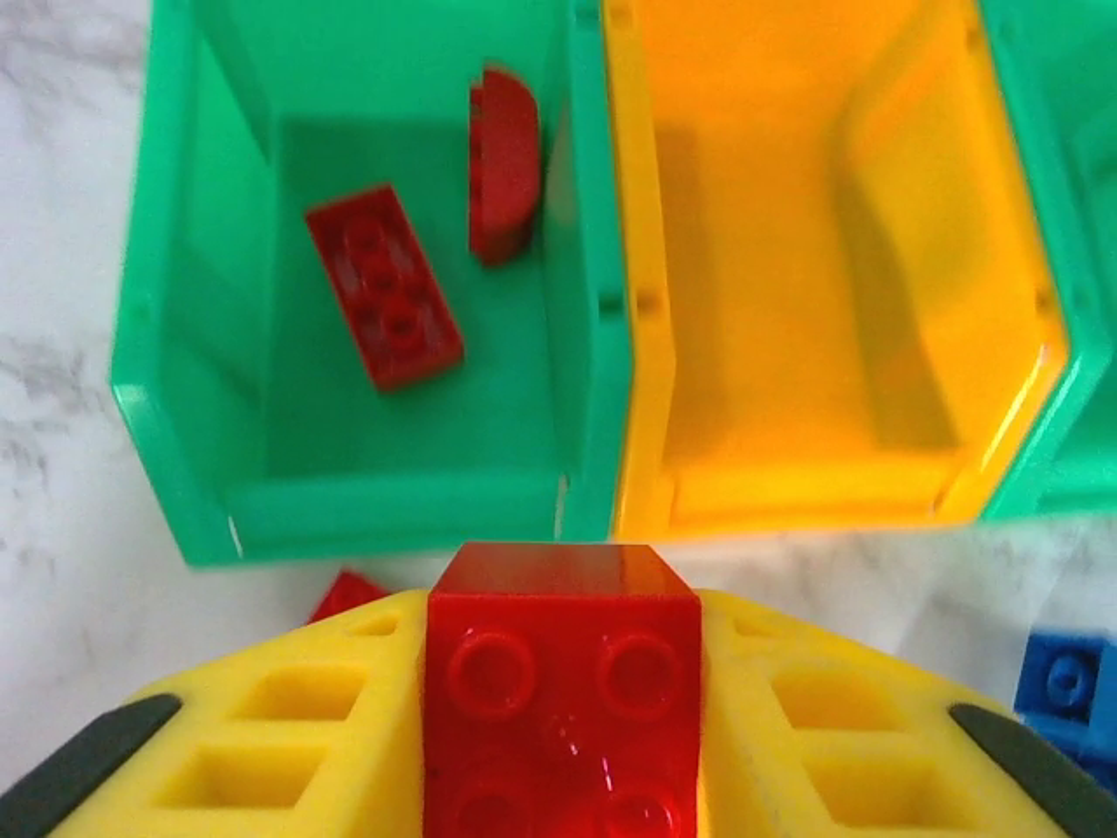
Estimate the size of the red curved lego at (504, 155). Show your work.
True size ≈ 6.4 cm
Edges: (503, 261), (506, 72)
Size in the image = sqrt((506 - 503)^2 + (261 - 72)^2) = 189 px
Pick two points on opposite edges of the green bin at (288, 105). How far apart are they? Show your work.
True size ≈ 12.0 cm
Edges: (123, 282), (623, 282)
Size in the image = 623 - 123 = 500 px
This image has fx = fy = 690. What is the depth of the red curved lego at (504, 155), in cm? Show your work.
Depth = focal length * true size / size in the image = 690 * 6.4 / 189 = 23.4 cm
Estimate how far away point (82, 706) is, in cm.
20.4
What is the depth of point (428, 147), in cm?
26.2
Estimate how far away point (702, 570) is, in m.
0.238
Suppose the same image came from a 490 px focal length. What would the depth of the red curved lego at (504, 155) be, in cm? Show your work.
Depth = focal length * true size / size in the image = 490 * 6.4 / 189 = 16.6 cm
